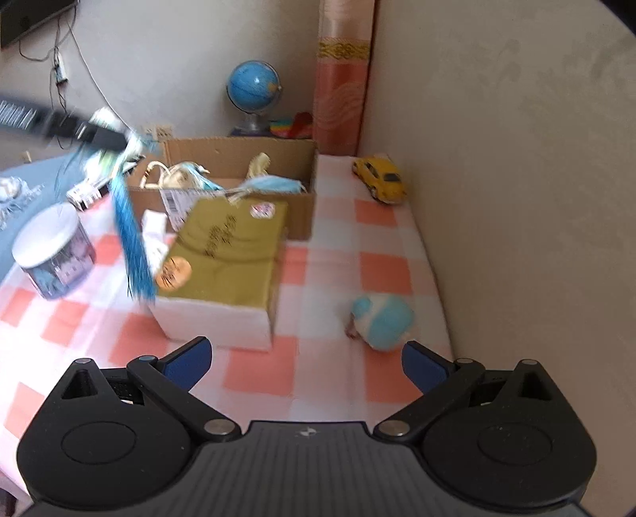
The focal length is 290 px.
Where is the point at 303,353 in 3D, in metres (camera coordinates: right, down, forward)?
(-0.004, 0.065, 0.235)

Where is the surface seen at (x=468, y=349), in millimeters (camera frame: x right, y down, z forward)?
(141, 67, 226)

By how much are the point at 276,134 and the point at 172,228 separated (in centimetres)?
83.2

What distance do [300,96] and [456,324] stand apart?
1.179 m

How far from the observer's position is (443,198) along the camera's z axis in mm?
300

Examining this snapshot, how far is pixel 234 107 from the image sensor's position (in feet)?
3.729

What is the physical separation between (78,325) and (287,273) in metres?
0.230

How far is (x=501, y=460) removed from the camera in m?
0.040

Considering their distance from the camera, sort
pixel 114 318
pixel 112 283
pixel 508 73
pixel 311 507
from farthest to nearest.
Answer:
pixel 112 283 → pixel 114 318 → pixel 508 73 → pixel 311 507

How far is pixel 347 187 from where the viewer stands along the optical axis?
42.2cm

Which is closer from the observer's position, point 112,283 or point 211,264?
point 211,264

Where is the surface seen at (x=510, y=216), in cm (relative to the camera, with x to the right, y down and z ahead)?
(15.3, -4.2, 18.1)

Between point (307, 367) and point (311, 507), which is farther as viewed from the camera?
point (307, 367)

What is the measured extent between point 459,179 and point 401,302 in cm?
14.8

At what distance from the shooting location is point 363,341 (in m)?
0.246

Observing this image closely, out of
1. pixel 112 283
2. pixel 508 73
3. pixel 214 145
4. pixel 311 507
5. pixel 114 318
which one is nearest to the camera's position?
pixel 311 507

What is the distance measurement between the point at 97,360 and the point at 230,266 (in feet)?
0.513

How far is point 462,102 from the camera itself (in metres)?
0.240

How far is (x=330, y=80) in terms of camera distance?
2.305ft

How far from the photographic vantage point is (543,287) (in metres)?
0.143

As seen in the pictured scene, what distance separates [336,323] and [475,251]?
0.464ft

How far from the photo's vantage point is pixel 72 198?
362 millimetres
